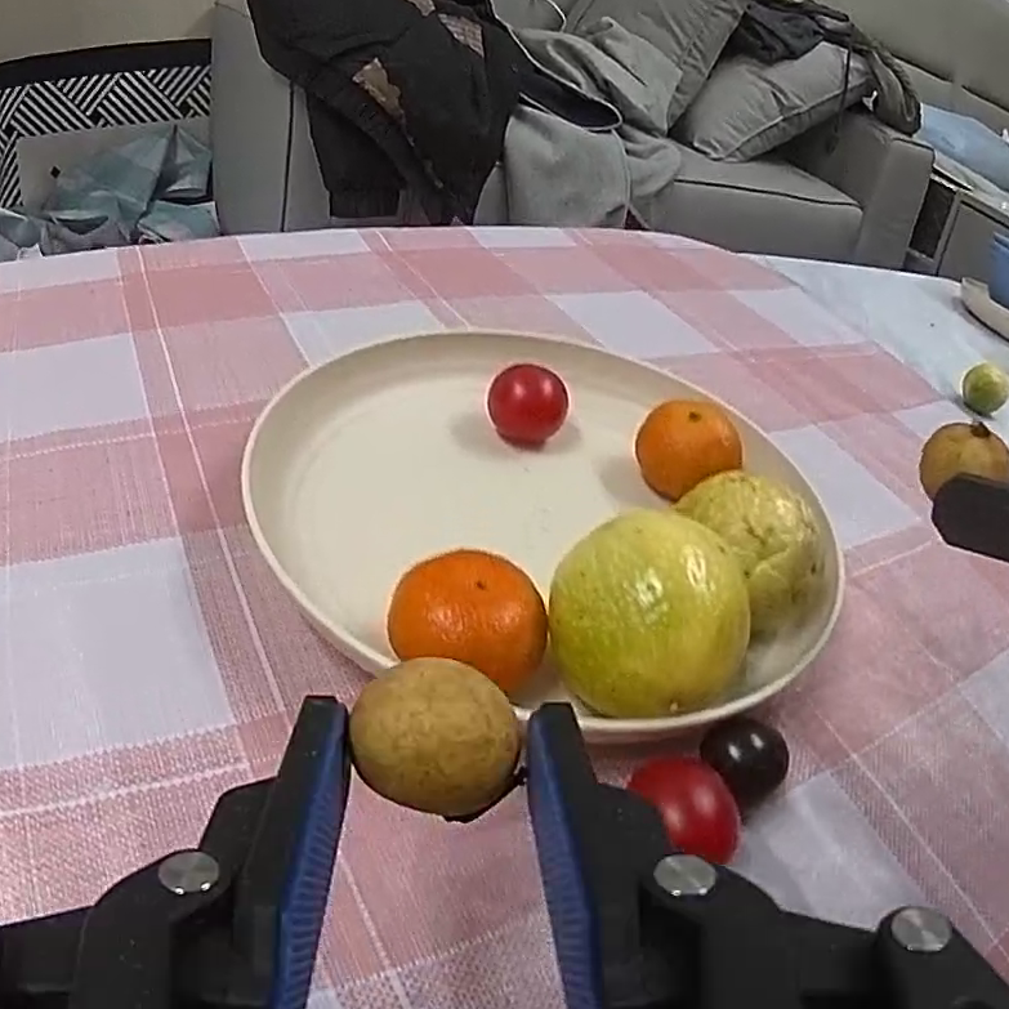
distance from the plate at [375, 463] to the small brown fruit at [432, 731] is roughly 7.0 inches
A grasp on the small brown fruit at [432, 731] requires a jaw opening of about 1.0 inches.
